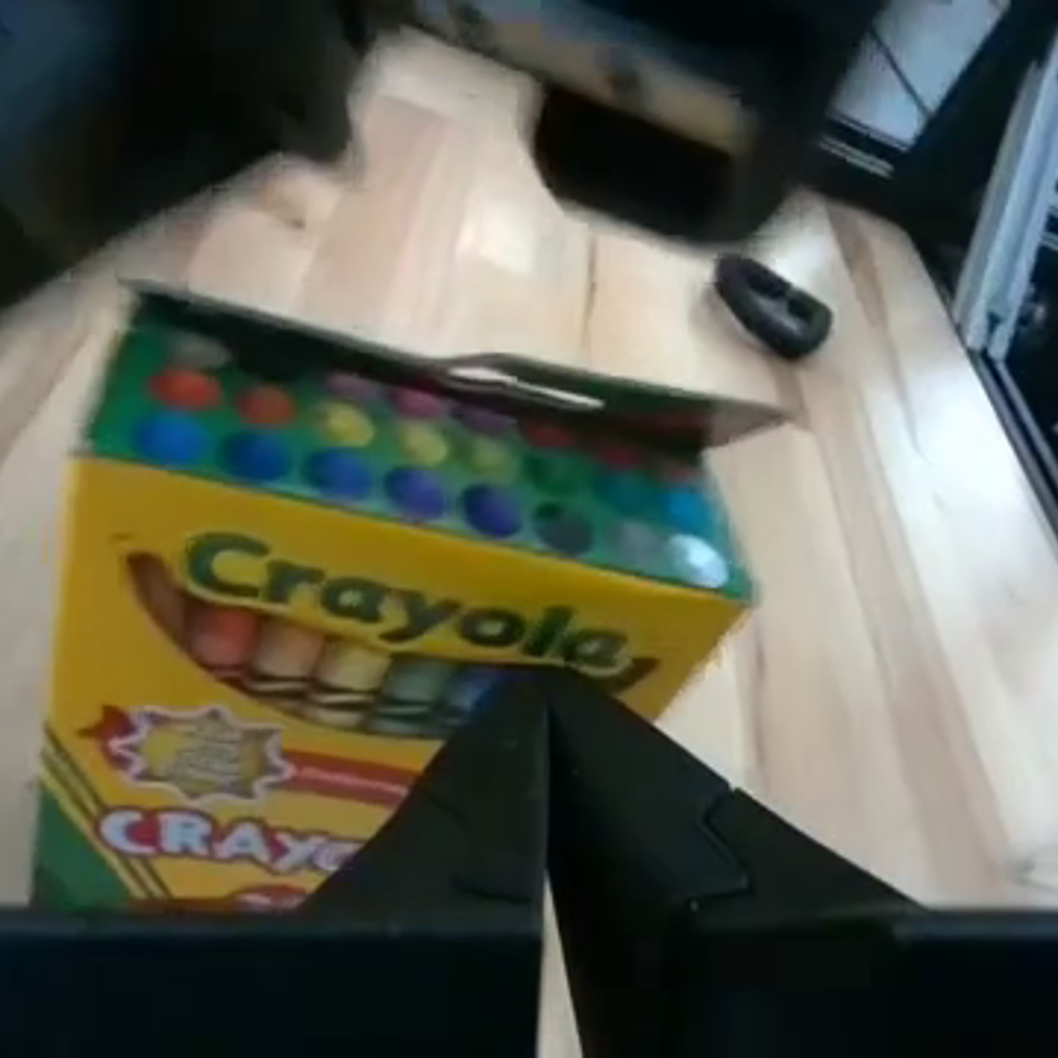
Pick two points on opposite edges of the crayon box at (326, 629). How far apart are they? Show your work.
Actual span ~ 6.9 cm
Edge pixels: (56, 594), (688, 677)
Apparent span = sqrt((688 - 56)**2 + (677 - 594)**2) = 637 px
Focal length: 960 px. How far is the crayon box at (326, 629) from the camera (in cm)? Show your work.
Distance = focal length * actual span / apparent span = 960 * 6.9 / 637 = 10.4 cm
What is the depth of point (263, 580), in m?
0.097
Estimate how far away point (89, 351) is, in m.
0.234
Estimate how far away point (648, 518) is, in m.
0.103
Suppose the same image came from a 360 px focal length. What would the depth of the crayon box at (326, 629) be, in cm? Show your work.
Distance = focal length * actual span / apparent span = 360 * 6.9 / 637 = 3.9 cm
